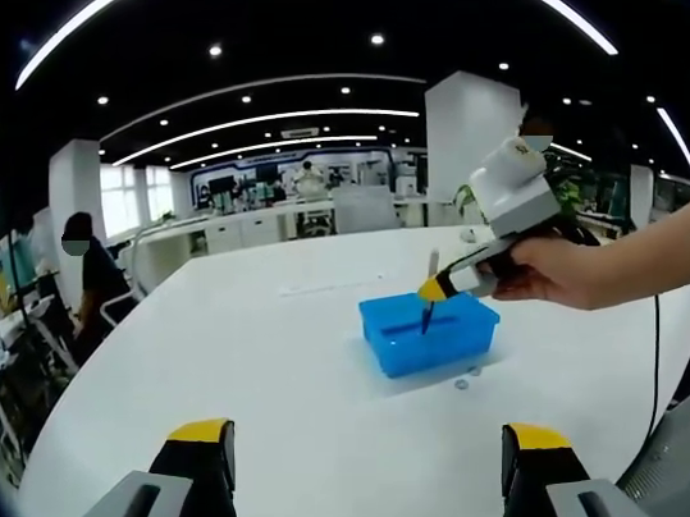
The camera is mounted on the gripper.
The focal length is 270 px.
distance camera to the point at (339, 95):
390.1 cm
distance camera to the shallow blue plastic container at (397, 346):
28.3 cm
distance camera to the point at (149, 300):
63.0 cm
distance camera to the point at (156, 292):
68.5 cm
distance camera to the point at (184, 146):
476.8 cm
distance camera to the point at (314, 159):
504.1 cm
